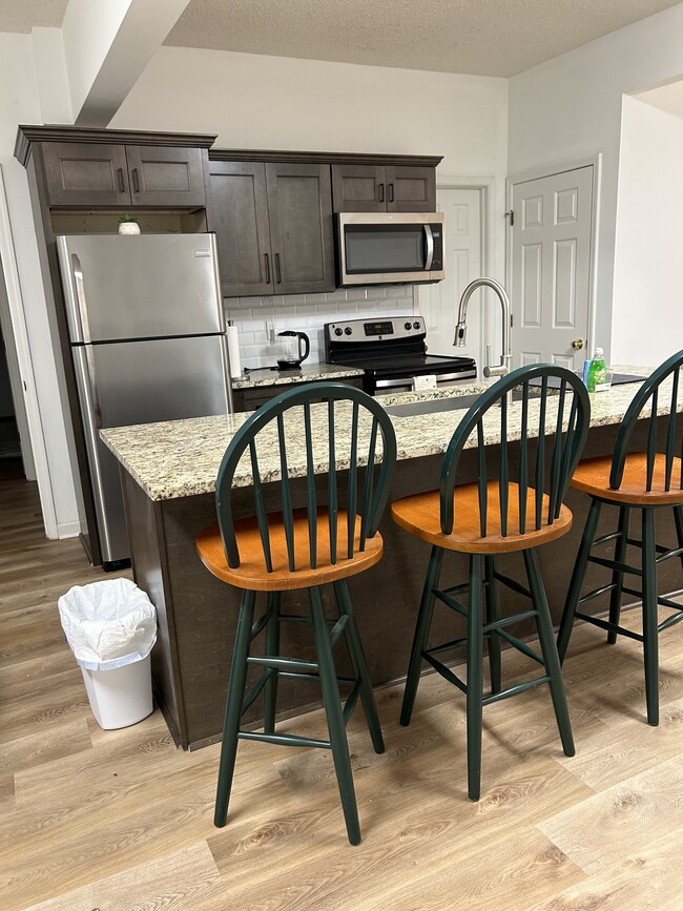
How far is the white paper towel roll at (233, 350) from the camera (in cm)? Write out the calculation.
Opposite edges: (230, 320), (237, 380)
Real size ≈ 34.2 cm
Size in the image = sqrt((237 - 230)^2 + (380 - 320)^2) = 60 px
Focal length ≈ 670 px
Depth = focal length * real size / size in the image = 670 * 34.2 / 60 = 381.9 cm
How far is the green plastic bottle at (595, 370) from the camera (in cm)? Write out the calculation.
Opposite edges: (596, 348), (598, 391)
Real size ≈ 17.0 cm
Size in the image = sqrt((598 - 596)^2 + (391 - 348)^2) = 43 px
Depth = focal length * real size / size in the image = 670 * 17.0 / 43 = 264.9 cm
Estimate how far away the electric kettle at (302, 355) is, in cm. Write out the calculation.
Opposite edges: (292, 330), (292, 370)
Real size ≈ 26.0 cm
Size in the image = 370 - 330 = 40 px
Depth = focal length * real size / size in the image = 670 * 26.0 / 40 = 435.5 cm
